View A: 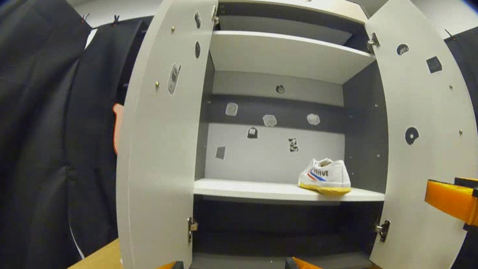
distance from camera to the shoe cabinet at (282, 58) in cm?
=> Approximately 58.0 centimeters
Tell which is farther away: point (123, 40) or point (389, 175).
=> Point (123, 40)
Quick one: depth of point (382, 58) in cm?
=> Approximately 42.4 centimeters
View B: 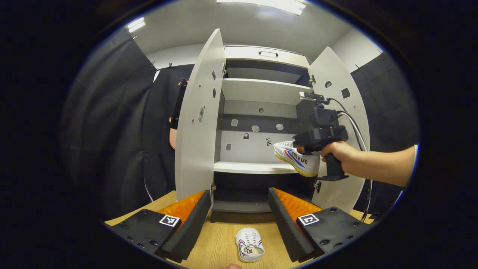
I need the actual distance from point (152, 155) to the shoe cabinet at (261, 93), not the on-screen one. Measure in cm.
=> Approximately 98.3 centimeters
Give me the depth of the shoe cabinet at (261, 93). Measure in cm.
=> Approximately 59.5 centimeters
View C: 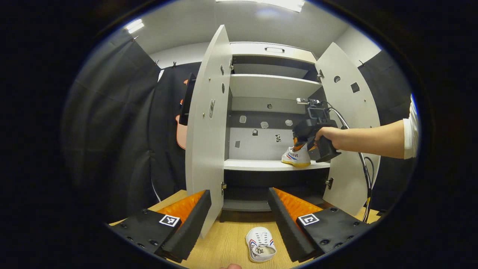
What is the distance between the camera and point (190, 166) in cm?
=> Approximately 18.1 centimeters
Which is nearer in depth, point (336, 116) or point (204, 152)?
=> Point (204, 152)
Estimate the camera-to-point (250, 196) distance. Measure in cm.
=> Approximately 50.3 centimeters
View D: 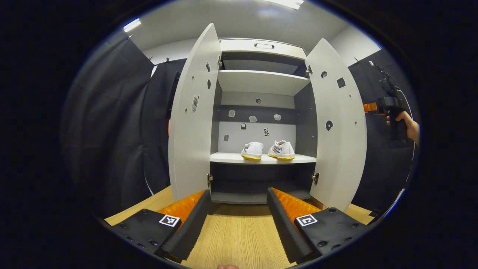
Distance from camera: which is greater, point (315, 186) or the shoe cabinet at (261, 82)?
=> The shoe cabinet at (261, 82)
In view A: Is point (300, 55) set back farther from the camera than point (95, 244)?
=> No
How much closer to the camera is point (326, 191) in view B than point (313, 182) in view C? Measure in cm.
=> 18.3 centimeters
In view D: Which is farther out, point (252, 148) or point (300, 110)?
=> Point (300, 110)
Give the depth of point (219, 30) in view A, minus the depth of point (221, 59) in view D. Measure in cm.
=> 9.1 centimeters
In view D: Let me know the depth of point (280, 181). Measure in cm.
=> Approximately 63.3 centimeters
